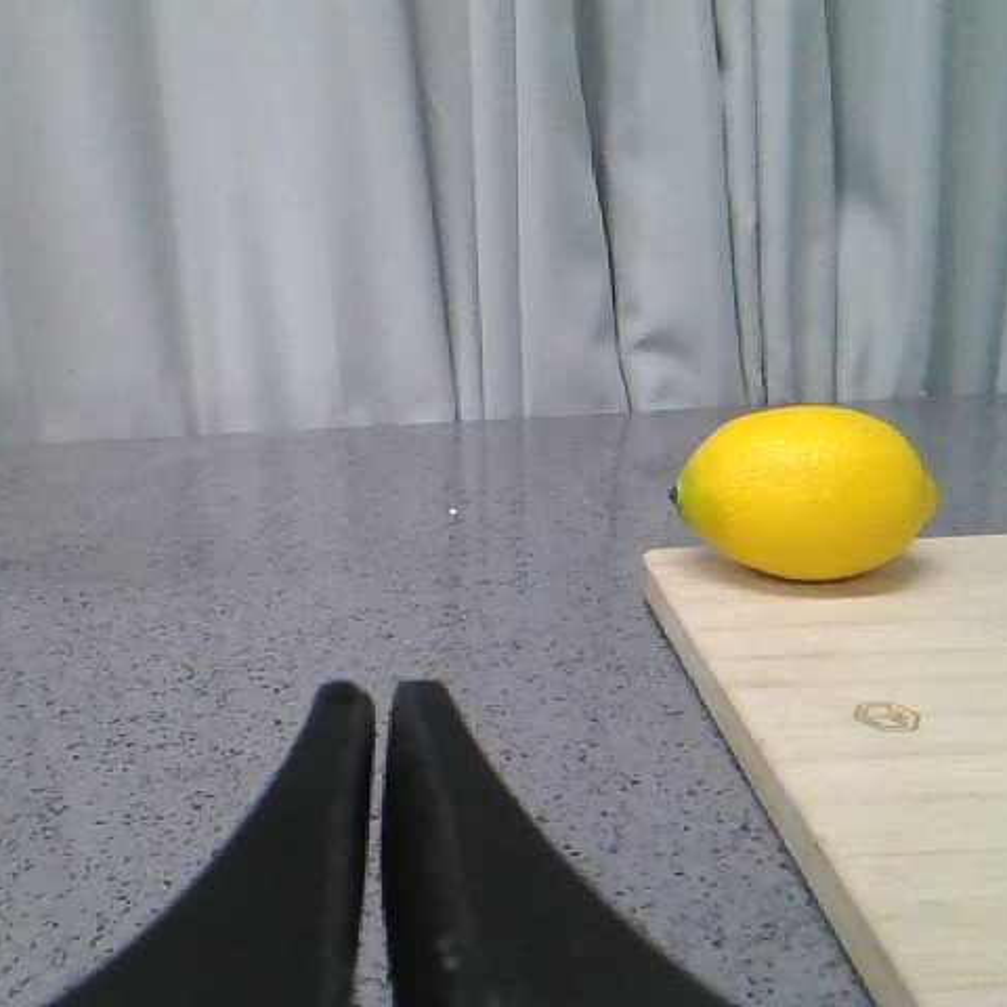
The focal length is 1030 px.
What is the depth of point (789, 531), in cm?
36.8
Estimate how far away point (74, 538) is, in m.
0.553
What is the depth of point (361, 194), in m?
0.708
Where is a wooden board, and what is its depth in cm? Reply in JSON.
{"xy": [877, 701], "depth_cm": 30.7}
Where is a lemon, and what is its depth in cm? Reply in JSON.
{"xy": [804, 491], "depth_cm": 36.5}
